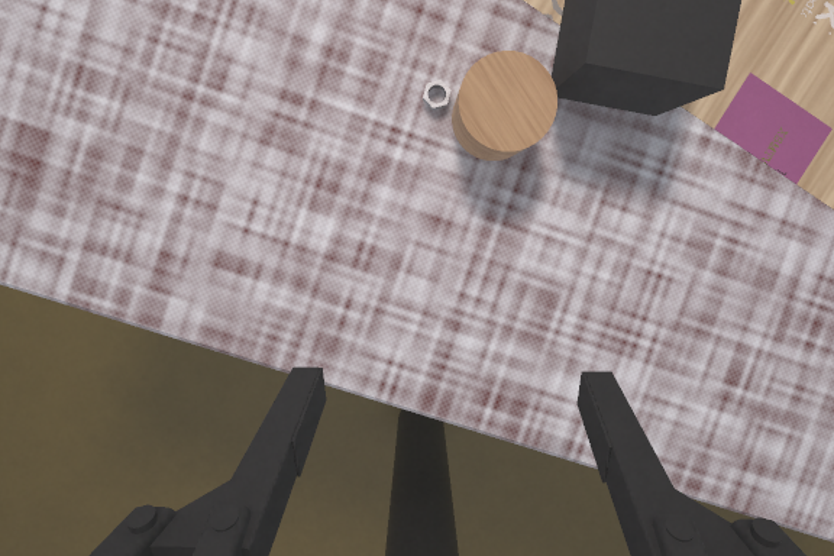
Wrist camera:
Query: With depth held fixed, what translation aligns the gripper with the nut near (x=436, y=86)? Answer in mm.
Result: left 7; up 67
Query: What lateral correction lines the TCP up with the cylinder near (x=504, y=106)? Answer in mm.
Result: right 17
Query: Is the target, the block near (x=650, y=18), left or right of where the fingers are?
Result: right
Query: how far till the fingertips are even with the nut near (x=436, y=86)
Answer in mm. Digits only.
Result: 91
